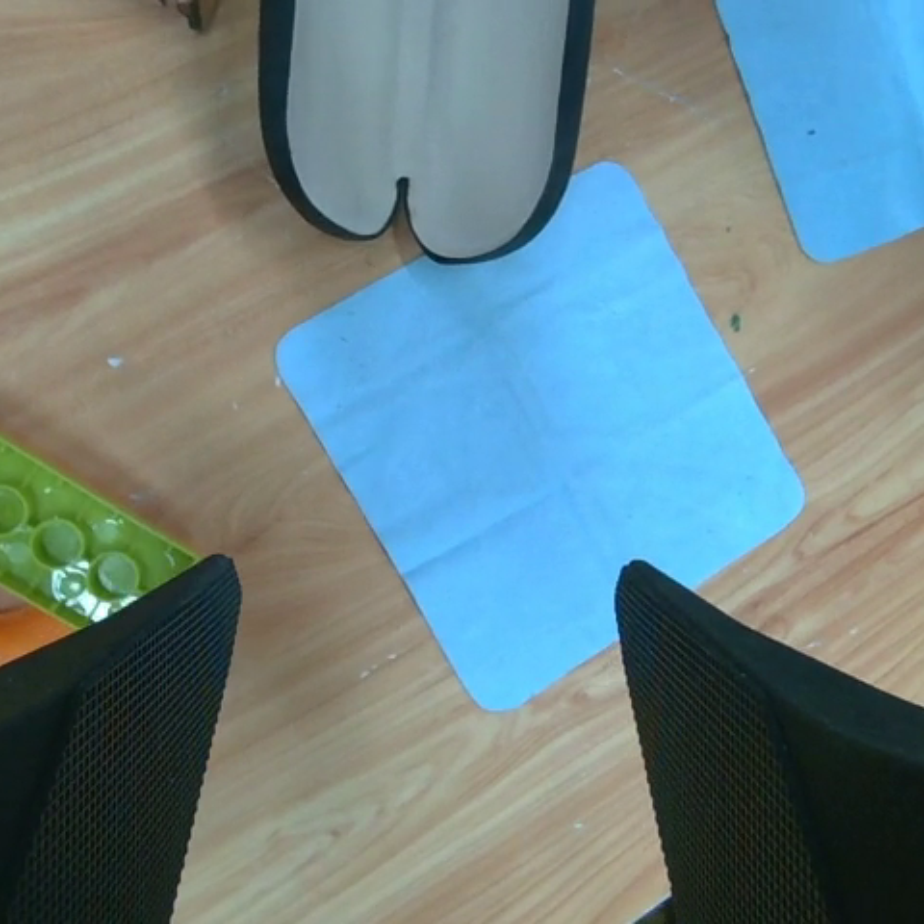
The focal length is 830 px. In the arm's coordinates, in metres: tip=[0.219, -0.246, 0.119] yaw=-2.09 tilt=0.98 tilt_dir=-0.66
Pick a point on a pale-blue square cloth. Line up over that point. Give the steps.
Pale-blue square cloth: pixel (541, 441)
Spot straight below the gripper: (352, 560)
Error right in the picture ≈ 0.061 m
Error up in the picture ≈ 0.039 m
Picture right, in the arm's axes = (cos(yaw), sin(yaw)) = (cos(-2.09), sin(-2.09)) = (-0.496, -0.868)
Picture up, in the arm's axes = (-sin(yaw), cos(yaw)) = (0.868, -0.496)
Move = error right × picture right + error up × picture up = 0.061 × (-0.496, -0.868) + 0.039 × (0.868, -0.496) = (0.004, -0.072) m
New position = tip + move = (0.219, -0.246) + (0.004, -0.072) = (0.223, -0.318) m
Distance to move = √(0.004² + (-0.072)²) = 0.072 m
Lined up before moving (within 0.02 m)? 0.072 ≥ 0.02, so no
